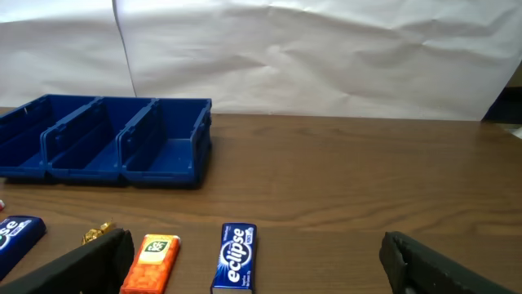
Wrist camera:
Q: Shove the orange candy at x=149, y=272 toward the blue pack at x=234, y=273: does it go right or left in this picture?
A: Right
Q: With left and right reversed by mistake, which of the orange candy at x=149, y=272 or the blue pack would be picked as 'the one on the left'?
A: The blue pack
